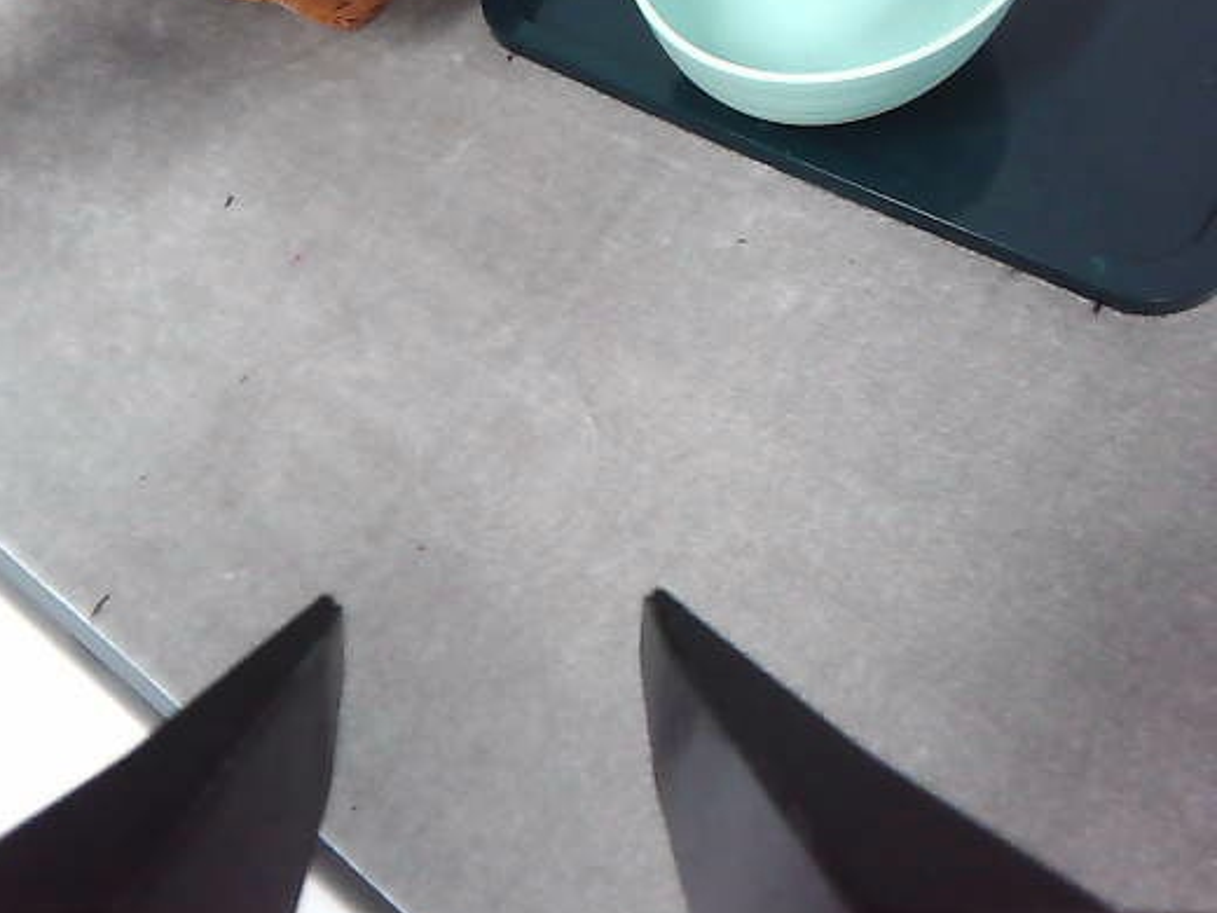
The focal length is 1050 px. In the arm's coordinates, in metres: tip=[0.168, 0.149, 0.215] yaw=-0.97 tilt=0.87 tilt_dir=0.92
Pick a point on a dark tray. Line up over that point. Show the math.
Dark tray: pixel (1063, 158)
Where the gripper would land: (723, 772)
Offset right in the picture ≈ 0.117 m
Offset up in the picture ≈ 0.172 m
Picture right, in the arm's axes = (cos(yaw), sin(yaw)) = (cos(-0.97), sin(-0.97)) = (0.565, -0.825)
Picture up, in the arm's axes = (-sin(yaw), cos(yaw)) = (0.825, 0.565)
Move = offset right · picture right + offset up · picture up = 0.117 · (0.565, -0.825) + 0.172 · (0.825, 0.565) = (0.208, 0.001) m
Goal = tip + move = (0.168, 0.149) + (0.208, 0.001) = (0.376, 0.150) m
Length of the move = √(0.208² + 0.001²) = 0.208 m
Lined up before the move (within 0.02 m)? 0.208 ≥ 0.02, so no
